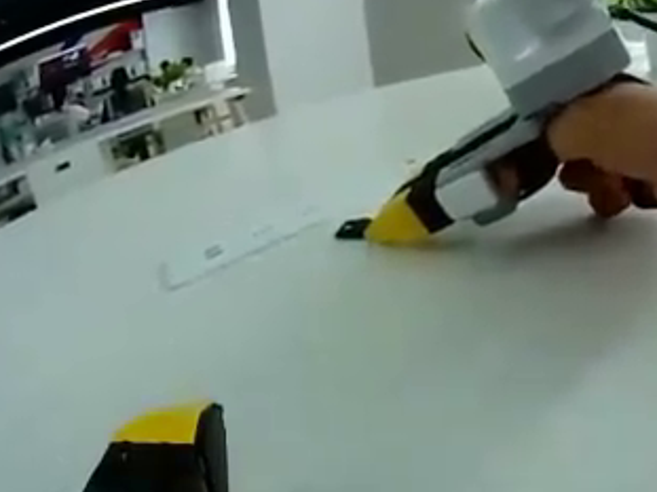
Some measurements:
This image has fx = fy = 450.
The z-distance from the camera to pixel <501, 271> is 0.23 metres.
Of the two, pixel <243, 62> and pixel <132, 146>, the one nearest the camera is pixel <243, 62>.
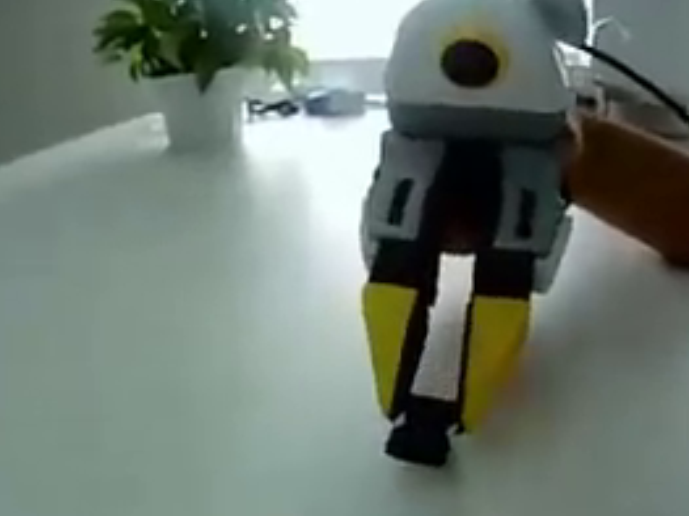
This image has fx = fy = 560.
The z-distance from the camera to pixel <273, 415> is 0.22 metres.
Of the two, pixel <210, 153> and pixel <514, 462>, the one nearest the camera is pixel <514, 462>.
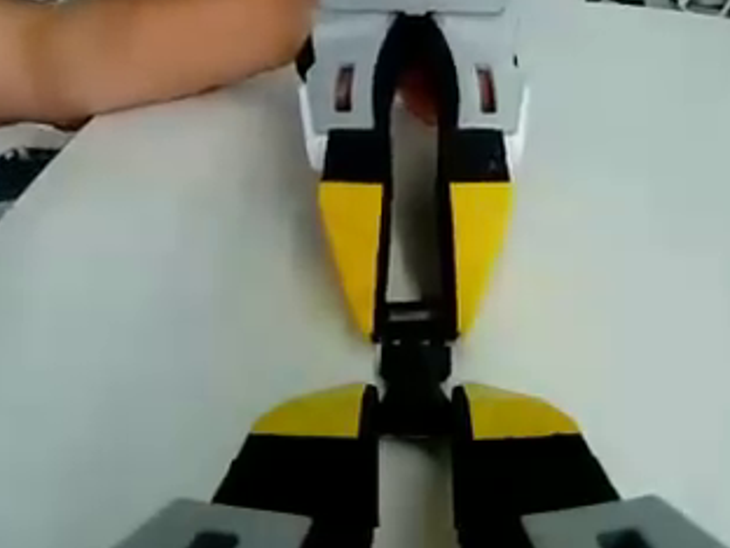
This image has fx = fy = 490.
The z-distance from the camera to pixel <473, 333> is 0.16 metres.
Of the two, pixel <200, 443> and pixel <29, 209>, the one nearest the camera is pixel <200, 443>.
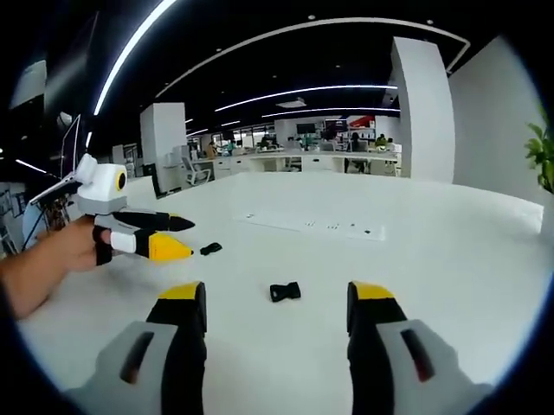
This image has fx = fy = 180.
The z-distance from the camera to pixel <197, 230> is 0.33 metres.
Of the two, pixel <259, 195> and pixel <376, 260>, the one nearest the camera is pixel <376, 260>.
